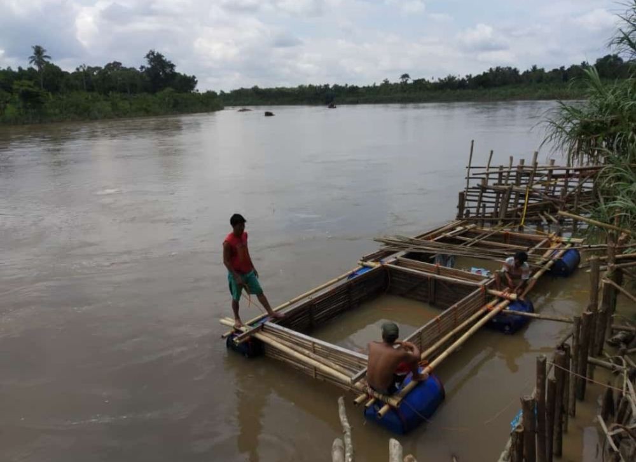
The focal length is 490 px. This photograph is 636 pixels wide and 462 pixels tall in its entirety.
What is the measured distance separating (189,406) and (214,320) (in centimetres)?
200

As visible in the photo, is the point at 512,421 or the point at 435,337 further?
the point at 435,337

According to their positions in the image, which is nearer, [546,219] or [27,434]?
[27,434]

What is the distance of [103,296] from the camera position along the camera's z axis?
7.92 meters

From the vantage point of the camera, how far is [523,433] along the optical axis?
307 centimetres

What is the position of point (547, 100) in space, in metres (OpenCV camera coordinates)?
(27.49, -15.63, 58.91)

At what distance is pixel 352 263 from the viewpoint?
914cm

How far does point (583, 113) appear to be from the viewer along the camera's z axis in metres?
6.99

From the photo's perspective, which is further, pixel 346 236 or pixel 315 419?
pixel 346 236

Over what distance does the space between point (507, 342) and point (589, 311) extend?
72.1 inches

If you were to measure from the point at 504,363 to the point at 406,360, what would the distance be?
76.8 inches

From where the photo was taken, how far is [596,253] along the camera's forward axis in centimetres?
708

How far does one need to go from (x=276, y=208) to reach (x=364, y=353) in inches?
321

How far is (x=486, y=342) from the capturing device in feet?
19.6

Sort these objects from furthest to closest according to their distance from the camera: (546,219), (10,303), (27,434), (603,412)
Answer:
(546,219) > (10,303) > (27,434) > (603,412)

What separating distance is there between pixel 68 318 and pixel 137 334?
1326mm

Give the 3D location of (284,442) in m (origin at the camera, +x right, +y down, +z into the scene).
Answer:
(-0.30, 1.92, 4.45)

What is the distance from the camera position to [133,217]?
12.9 m

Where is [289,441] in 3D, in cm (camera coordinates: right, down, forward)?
(-26, 191, 445)

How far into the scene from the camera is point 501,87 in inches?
2675

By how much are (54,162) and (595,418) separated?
24126 millimetres

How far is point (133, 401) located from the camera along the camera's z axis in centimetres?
514

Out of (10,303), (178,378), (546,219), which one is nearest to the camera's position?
(178,378)
